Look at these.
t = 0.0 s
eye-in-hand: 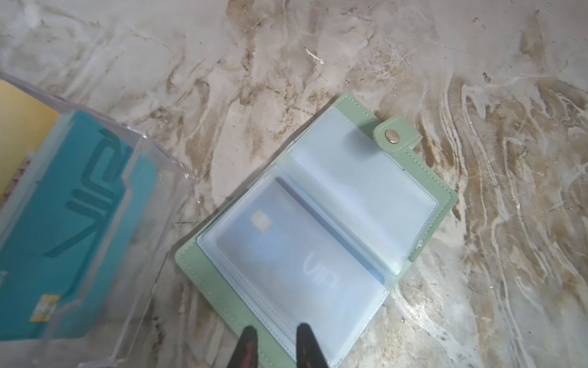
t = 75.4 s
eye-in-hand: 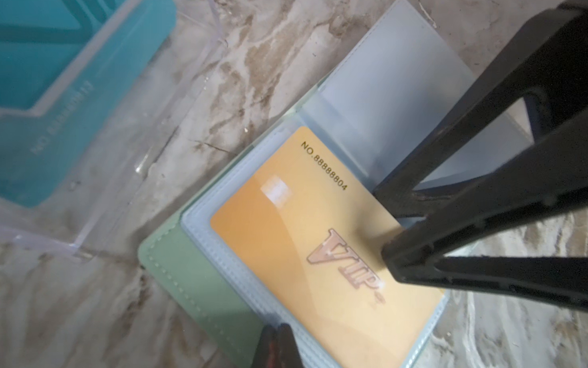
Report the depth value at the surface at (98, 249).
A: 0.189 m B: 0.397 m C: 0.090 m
C
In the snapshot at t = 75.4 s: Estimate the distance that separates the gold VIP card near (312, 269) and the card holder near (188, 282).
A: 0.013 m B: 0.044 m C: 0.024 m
B
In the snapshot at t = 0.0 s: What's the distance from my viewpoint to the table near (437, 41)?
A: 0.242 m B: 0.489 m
A
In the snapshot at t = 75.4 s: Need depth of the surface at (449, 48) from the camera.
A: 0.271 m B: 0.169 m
B
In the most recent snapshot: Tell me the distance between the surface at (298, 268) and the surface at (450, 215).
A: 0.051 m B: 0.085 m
A
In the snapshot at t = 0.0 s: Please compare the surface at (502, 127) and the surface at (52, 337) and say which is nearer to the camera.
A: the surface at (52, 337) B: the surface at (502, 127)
A
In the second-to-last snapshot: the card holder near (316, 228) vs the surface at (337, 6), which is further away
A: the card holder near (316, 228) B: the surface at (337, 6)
B
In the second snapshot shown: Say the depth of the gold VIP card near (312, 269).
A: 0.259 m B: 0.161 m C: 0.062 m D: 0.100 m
D
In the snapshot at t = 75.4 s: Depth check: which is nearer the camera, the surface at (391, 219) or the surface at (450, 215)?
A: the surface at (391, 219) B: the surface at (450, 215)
B
